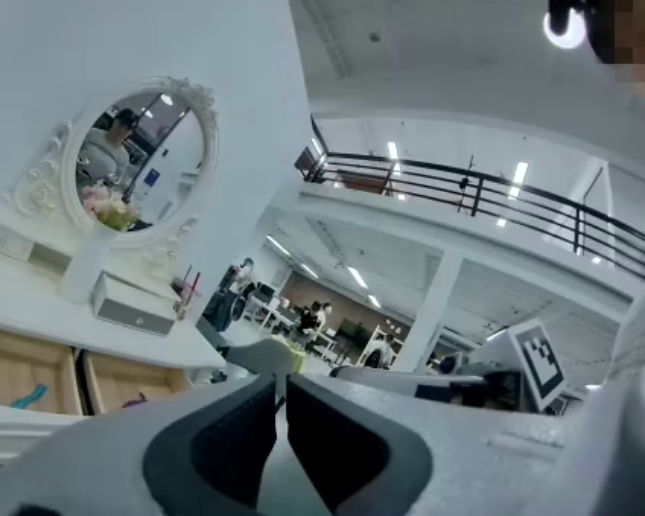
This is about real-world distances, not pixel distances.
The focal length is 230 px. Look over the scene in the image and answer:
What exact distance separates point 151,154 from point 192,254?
18.54 inches

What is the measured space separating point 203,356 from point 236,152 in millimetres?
888

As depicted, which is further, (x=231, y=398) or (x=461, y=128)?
(x=461, y=128)

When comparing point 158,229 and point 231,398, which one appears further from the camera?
point 158,229

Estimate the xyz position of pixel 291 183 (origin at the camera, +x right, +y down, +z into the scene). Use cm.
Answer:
(-51.3, -128.8, 382.4)

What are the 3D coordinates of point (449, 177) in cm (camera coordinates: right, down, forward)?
(198.1, -122.6, 333.7)

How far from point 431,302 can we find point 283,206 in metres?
2.652

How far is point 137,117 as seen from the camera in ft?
1.917

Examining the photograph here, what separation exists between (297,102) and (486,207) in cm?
300.0

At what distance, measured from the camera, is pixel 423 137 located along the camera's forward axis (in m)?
3.671

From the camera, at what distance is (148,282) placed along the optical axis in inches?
29.07

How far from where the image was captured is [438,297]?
2446 mm

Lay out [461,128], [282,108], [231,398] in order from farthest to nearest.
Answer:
[461,128] > [282,108] > [231,398]

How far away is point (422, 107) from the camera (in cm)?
329.9

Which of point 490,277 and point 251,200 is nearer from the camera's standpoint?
point 251,200

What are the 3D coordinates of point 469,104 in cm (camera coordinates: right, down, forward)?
(232.6, -231.5, 295.8)

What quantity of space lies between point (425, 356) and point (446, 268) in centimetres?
100.1

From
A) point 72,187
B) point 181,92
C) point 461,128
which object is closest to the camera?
point 72,187

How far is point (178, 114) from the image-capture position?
2.306 feet

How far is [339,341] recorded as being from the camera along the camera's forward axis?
531.1 centimetres

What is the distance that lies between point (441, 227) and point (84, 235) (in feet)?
10.569

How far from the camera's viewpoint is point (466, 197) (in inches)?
120.55

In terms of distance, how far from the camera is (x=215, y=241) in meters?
1.035
